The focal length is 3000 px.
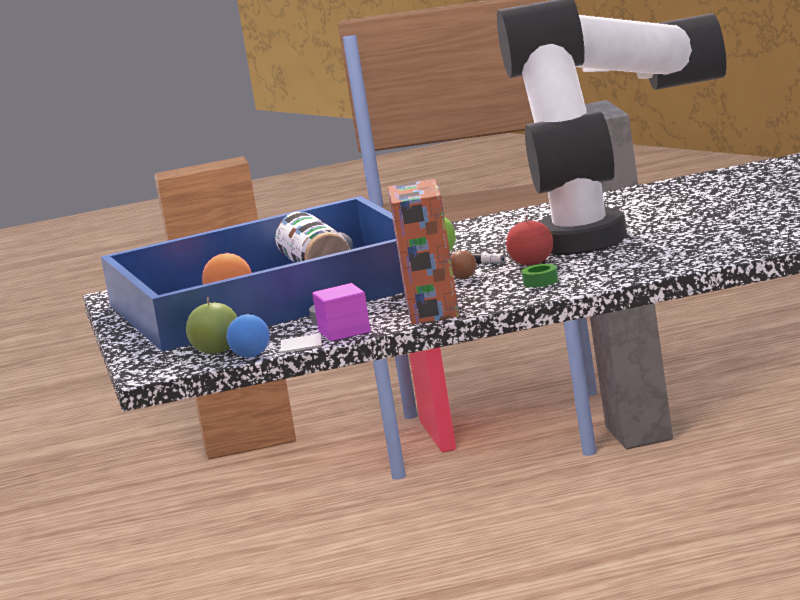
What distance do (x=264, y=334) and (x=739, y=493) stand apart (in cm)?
181.4

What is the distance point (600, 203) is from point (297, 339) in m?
0.516

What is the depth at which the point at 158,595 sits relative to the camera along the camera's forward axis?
550.5 centimetres

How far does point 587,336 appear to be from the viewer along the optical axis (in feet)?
20.405

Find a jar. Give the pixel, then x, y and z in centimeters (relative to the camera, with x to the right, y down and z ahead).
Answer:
[307,238], at (-13.1, -8.7, 424.1)

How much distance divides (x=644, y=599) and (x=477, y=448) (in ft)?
3.199

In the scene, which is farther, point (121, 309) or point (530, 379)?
point (530, 379)

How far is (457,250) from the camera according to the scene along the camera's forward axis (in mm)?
4344

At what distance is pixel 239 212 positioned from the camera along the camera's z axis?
20.077ft

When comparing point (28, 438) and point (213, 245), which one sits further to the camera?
point (28, 438)

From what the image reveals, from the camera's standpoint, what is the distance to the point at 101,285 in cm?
778.3

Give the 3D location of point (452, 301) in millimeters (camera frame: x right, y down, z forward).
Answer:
(70, 2, 4001)

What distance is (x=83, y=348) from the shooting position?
722.1 centimetres

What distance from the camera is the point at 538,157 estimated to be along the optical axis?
419.1cm

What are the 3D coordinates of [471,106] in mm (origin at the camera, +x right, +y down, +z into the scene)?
(145, -394, 6109)

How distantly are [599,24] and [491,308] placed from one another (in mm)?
563

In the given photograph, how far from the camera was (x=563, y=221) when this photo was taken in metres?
4.239

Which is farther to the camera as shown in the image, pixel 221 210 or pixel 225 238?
pixel 221 210
